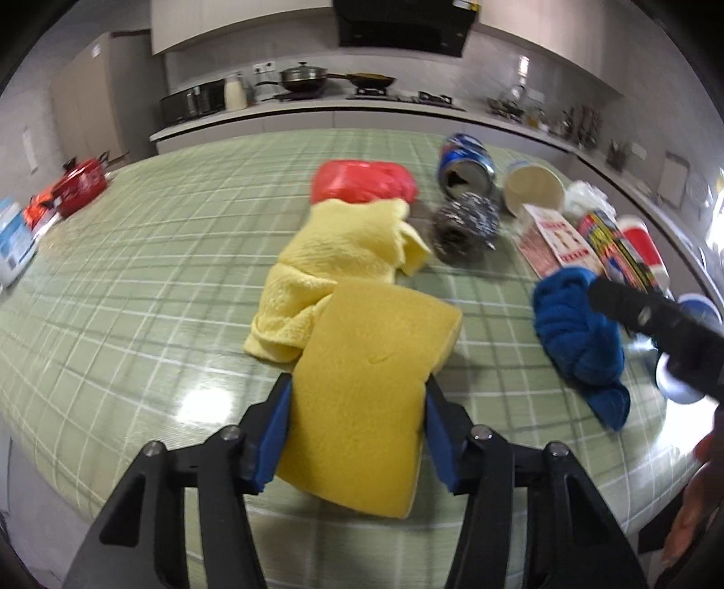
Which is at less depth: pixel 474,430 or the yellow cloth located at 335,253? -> pixel 474,430
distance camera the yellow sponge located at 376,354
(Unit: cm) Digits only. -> 11.1
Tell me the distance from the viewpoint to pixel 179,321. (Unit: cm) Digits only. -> 15.7
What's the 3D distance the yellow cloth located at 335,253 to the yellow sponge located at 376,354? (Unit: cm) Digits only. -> 6.1
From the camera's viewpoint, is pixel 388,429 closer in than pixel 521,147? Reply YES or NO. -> YES
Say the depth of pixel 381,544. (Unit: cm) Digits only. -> 8.2
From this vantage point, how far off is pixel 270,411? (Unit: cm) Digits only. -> 8.6
